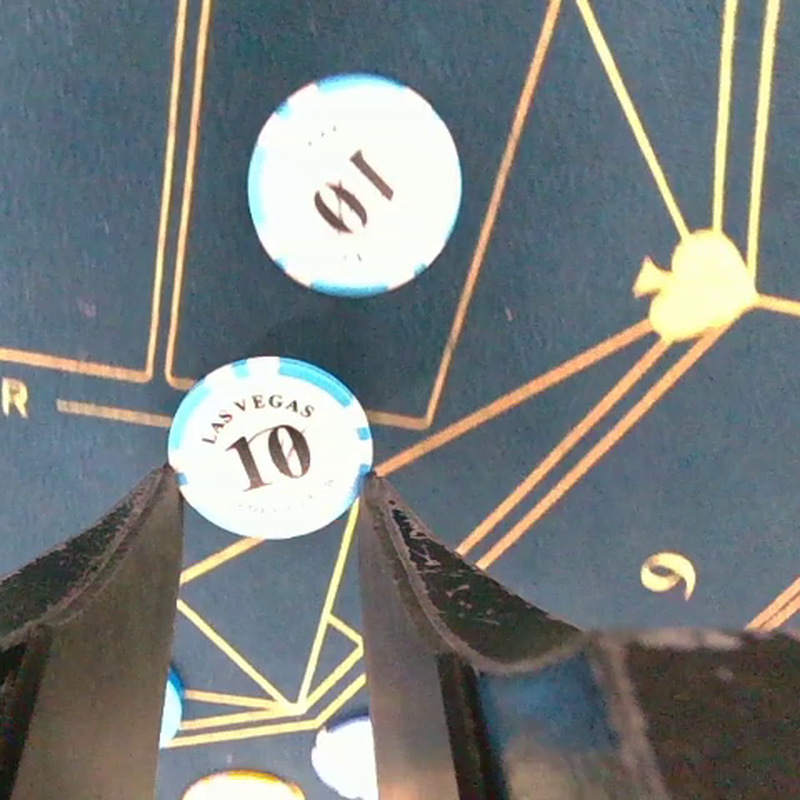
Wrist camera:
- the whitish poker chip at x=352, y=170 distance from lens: 13.4 cm.
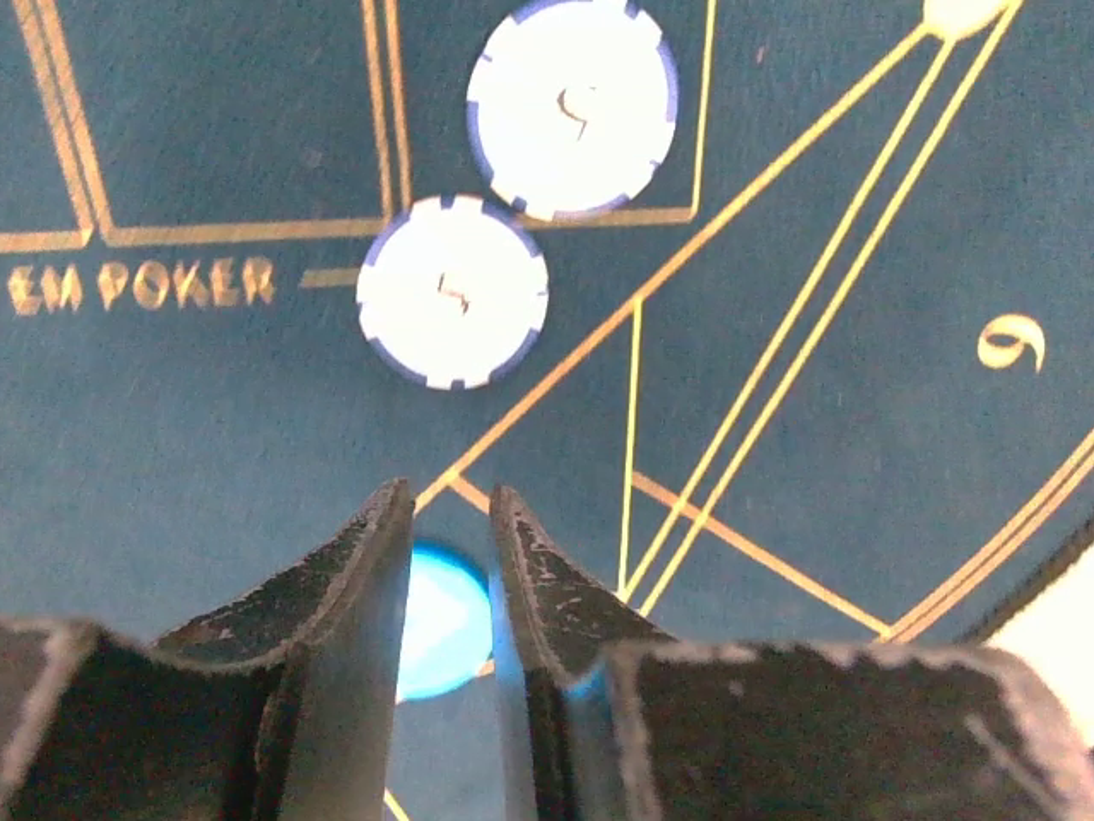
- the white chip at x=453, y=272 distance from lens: 15.6 cm.
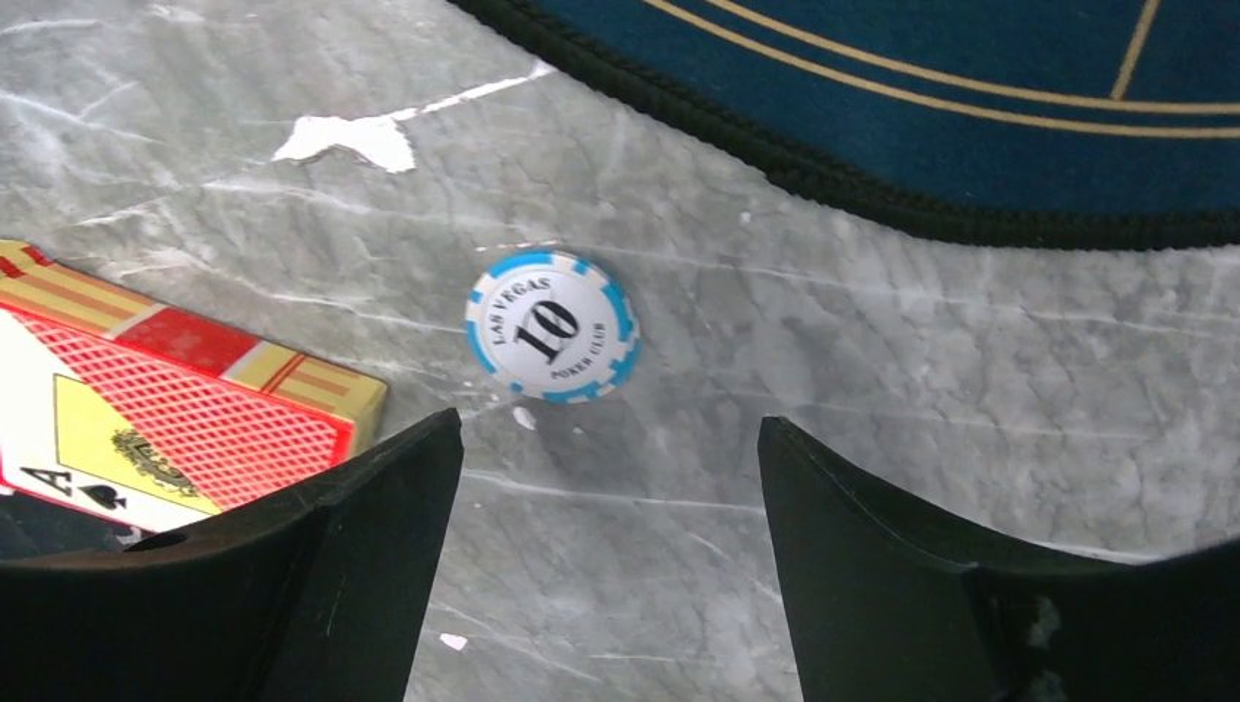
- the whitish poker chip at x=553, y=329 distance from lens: 15.5 cm.
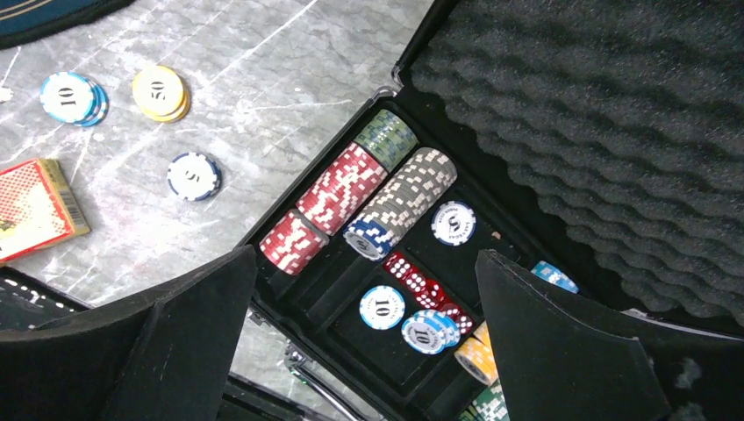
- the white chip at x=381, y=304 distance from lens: 33.9 cm.
